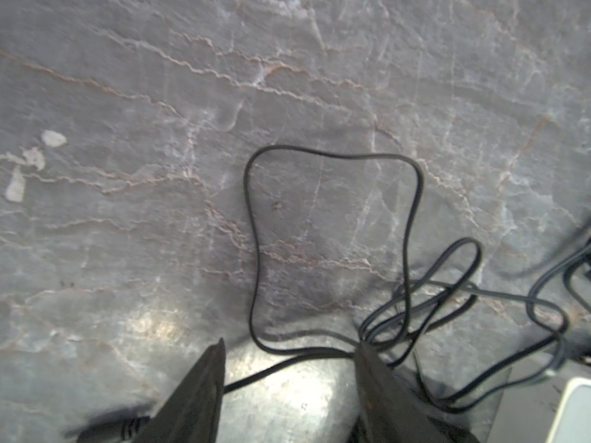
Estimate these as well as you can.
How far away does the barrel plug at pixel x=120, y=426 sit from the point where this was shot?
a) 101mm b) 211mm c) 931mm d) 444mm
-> a)
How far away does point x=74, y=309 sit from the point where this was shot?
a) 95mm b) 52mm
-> a)
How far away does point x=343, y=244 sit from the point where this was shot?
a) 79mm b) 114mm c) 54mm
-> b)
